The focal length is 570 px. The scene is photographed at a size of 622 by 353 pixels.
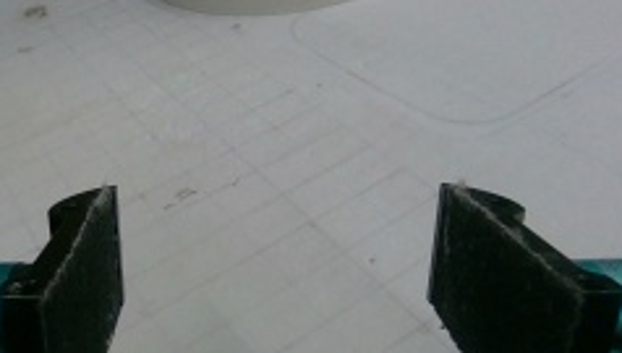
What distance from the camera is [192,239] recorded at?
216mm

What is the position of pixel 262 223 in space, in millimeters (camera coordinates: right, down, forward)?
(-19, 18, 221)

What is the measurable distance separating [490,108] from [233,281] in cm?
14.3

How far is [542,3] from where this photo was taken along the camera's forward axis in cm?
33.9

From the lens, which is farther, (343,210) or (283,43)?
(283,43)

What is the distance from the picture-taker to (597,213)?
0.220 m

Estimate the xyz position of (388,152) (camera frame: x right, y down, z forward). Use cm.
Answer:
(3.1, -1.0, 25.0)

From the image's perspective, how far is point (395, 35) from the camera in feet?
1.057

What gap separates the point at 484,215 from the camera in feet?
0.300

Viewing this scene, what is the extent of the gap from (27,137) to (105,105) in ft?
0.142

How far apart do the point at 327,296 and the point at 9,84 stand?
23.4 cm

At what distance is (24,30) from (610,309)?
0.386m

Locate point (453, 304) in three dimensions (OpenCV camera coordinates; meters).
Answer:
(0.024, 0.022, 0.101)

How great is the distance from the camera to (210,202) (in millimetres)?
231

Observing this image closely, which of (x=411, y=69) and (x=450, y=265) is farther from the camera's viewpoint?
(x=411, y=69)

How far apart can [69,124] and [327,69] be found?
0.448ft

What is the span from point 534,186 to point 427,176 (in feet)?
0.127

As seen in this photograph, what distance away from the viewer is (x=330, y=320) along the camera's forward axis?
0.188 m

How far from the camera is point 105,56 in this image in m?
0.328

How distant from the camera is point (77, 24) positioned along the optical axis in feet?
1.188

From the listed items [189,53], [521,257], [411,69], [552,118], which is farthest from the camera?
[189,53]

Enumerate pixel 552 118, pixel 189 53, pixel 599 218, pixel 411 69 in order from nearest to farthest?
pixel 599 218 → pixel 552 118 → pixel 411 69 → pixel 189 53

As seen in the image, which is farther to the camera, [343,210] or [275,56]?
[275,56]
